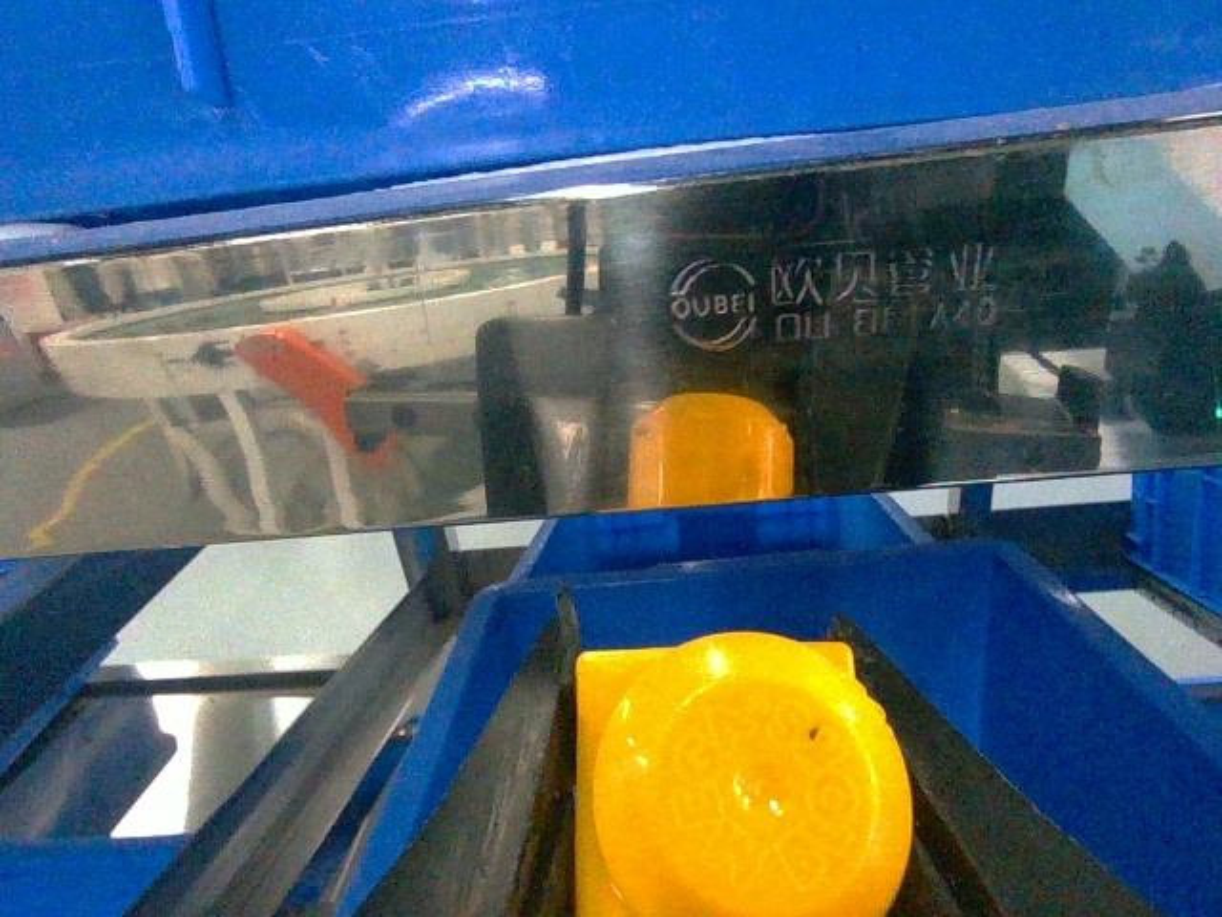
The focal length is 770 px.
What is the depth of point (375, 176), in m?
0.132
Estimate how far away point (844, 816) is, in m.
0.070
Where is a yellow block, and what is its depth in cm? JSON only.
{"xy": [745, 791], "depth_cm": 6.6}
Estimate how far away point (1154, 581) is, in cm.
85.9
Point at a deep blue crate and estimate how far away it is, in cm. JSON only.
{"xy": [613, 543], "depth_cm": 81.5}
